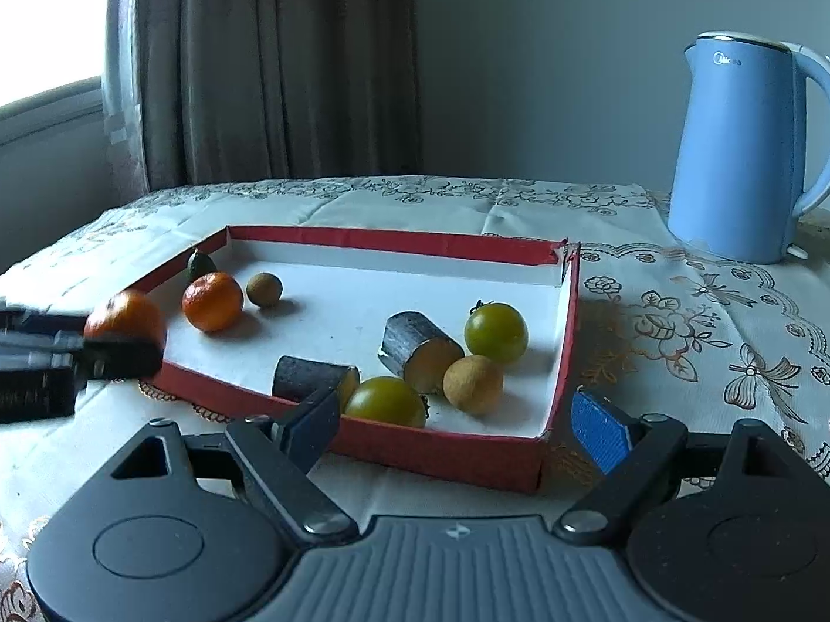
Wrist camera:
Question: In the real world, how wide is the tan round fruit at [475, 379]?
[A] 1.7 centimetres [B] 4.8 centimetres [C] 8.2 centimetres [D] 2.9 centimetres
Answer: D

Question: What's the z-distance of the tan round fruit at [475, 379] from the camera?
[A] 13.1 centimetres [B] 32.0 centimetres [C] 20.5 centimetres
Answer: C

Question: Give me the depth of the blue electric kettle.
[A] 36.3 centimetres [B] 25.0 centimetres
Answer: A

